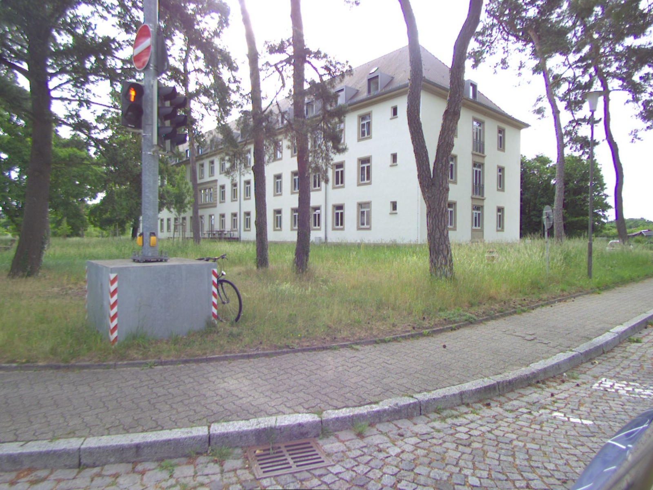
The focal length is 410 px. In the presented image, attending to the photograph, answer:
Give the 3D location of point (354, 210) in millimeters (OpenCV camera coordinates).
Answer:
(2295, -2730, 33766)

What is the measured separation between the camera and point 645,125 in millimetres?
29709

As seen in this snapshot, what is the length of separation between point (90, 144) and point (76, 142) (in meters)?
1.46

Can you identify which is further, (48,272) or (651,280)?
(651,280)

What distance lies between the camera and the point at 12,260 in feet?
34.5

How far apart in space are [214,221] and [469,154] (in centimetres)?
3193

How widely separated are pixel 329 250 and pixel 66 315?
16.5m

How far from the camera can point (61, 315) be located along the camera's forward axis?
5.85 metres

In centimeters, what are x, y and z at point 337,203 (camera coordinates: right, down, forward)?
(89, -348, 3519)

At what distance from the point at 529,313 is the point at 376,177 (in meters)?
25.0

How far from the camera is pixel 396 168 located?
30.6 meters

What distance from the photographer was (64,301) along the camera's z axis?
7.21m

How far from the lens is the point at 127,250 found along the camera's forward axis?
52.8ft

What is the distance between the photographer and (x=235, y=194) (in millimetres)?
48091

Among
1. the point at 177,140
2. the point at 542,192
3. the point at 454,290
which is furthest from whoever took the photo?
the point at 542,192

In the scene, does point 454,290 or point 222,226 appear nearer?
point 454,290

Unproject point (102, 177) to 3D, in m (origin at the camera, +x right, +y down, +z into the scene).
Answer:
(-5.51, -1.59, 9.54)

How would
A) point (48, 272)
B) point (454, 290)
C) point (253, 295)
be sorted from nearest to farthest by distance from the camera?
1. point (253, 295)
2. point (454, 290)
3. point (48, 272)

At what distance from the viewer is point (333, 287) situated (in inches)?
376

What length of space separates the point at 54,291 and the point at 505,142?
38.2 meters

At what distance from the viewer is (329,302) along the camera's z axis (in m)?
7.54

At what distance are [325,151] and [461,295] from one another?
388 cm

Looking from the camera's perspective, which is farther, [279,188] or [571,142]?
[279,188]
